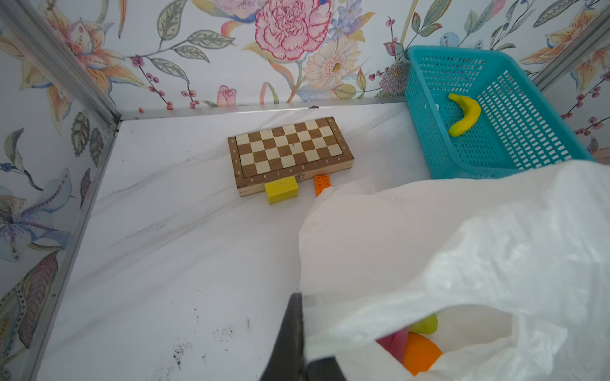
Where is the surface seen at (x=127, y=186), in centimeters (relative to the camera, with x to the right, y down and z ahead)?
(-33.9, 0.2, 41.5)

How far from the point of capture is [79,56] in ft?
1.367

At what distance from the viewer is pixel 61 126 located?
41.3 centimetres

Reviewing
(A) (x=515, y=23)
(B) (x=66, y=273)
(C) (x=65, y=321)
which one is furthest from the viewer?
(A) (x=515, y=23)

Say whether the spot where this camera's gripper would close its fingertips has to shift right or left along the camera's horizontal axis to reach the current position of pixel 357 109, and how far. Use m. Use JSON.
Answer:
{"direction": "right", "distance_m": 0.147}

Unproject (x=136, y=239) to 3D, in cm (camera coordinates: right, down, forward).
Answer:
(-28.6, 8.7, 36.9)

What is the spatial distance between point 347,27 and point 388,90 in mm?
215

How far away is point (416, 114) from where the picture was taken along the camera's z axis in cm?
50.5

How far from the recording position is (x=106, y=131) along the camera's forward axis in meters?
0.517

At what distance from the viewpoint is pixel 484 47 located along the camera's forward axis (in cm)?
55.7

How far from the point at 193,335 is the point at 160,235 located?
0.165 meters

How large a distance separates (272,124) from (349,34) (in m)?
0.254

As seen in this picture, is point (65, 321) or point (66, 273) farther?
point (66, 273)

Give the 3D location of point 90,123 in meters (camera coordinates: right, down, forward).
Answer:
(-0.477, -0.129, 0.482)

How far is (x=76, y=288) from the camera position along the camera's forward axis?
32.9 centimetres

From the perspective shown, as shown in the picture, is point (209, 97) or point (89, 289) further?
point (209, 97)

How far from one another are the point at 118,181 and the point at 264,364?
0.411 metres

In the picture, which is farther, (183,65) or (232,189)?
(183,65)

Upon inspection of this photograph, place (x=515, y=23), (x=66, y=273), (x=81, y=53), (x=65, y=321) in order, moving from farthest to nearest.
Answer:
(x=515, y=23) → (x=81, y=53) → (x=66, y=273) → (x=65, y=321)

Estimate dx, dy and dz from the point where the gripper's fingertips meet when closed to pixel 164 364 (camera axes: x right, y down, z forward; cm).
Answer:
(-18.8, 17.9, 19.9)

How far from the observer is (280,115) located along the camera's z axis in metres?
0.531

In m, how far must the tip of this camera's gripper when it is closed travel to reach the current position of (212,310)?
0.297

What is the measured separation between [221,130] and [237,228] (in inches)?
9.11

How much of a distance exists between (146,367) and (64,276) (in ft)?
0.798

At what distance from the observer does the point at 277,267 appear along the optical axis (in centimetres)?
36.0

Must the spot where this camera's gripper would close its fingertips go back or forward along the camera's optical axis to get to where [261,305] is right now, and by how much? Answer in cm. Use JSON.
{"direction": "forward", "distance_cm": 23.8}

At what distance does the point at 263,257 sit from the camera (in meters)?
0.367
